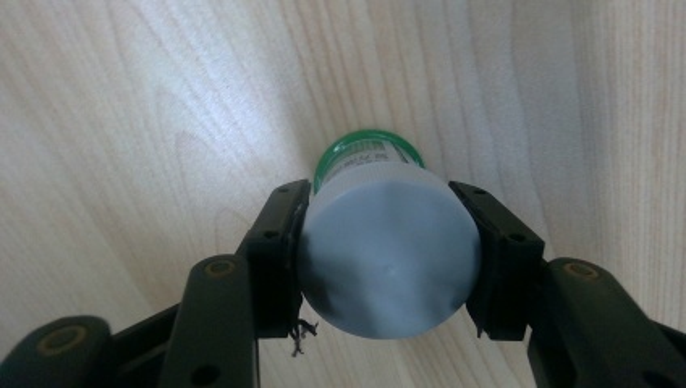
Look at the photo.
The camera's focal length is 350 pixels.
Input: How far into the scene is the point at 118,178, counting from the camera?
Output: 12.3 cm.
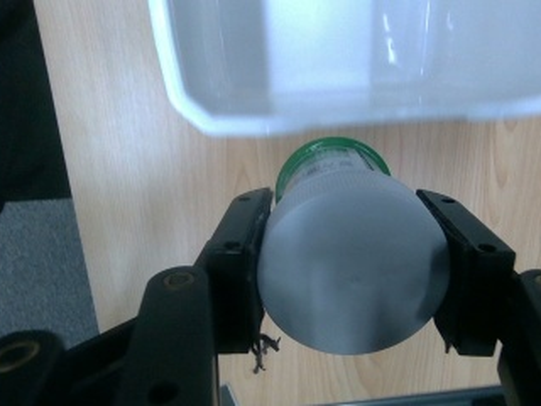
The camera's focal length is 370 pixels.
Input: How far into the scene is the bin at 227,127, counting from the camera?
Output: 27.6 cm.
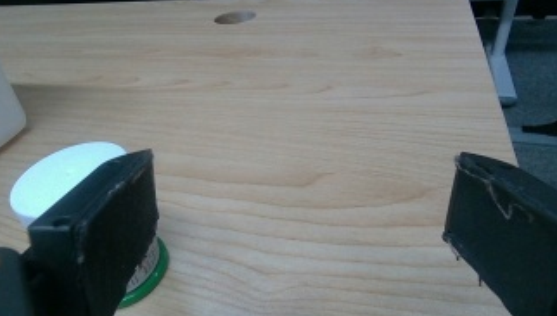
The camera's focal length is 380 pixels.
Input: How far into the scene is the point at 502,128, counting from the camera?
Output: 22.1 cm.
